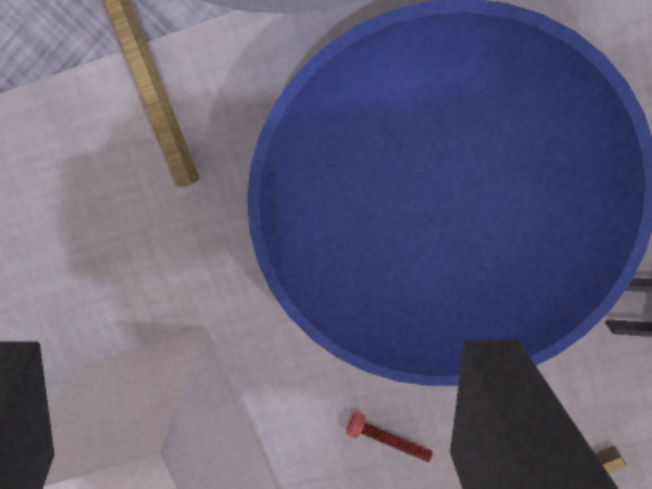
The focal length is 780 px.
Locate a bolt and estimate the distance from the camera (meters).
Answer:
(384, 437), 0.236 meters

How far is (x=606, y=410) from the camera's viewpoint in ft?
0.781

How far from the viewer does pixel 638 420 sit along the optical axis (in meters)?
0.239

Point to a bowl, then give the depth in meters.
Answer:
(451, 189), 0.212 meters

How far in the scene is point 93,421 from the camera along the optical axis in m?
0.195

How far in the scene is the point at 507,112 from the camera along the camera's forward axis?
8.06 inches

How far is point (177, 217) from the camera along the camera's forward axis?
0.219 metres

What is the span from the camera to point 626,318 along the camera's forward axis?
22.8cm

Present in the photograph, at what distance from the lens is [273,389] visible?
0.778ft

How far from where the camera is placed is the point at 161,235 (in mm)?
221
